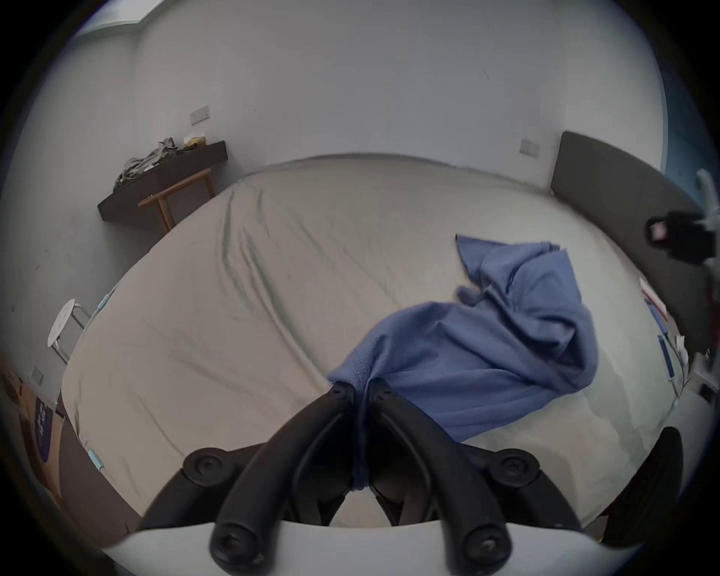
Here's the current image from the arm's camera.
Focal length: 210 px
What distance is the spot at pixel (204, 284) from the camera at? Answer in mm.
316 mm

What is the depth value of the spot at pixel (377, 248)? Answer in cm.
37.9 cm

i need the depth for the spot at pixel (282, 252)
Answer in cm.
37.4 cm

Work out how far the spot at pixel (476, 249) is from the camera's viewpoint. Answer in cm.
36.2 cm

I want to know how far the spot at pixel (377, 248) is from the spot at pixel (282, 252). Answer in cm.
17.5 cm

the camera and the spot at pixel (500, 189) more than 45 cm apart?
yes

